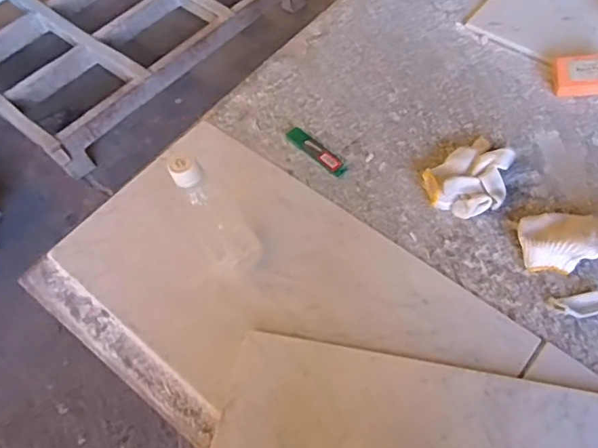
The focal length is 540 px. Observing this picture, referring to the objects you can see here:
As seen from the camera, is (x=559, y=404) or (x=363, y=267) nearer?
(x=559, y=404)

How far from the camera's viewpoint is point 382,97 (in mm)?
868

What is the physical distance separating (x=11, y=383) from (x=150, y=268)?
1090 millimetres

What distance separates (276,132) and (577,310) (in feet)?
1.67

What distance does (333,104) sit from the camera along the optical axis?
879 mm

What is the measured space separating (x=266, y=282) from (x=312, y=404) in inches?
6.75

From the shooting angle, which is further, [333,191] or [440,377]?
[333,191]

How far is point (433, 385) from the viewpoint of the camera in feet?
1.97

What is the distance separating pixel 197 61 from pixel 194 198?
152.0 centimetres

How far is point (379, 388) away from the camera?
61.3cm

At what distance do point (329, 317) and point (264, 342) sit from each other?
85 mm

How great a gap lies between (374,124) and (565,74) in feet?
1.02

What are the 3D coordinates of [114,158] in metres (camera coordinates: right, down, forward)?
(-0.642, -0.236, 2.021)

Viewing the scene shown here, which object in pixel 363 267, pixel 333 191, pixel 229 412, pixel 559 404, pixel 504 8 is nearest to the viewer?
pixel 559 404

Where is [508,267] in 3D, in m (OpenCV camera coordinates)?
(0.278, 0.057, 0.680)

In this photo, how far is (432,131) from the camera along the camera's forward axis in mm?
818

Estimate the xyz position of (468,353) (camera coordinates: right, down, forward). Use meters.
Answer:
(0.206, 0.156, 0.627)

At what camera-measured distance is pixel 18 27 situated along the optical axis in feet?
7.13

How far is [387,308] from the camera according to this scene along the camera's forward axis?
26.55 inches

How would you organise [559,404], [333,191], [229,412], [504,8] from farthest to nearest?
[504,8] > [333,191] > [229,412] > [559,404]

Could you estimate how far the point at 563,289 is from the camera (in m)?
0.65

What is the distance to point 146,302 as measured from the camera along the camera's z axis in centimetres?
73.2

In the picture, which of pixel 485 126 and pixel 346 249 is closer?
pixel 346 249
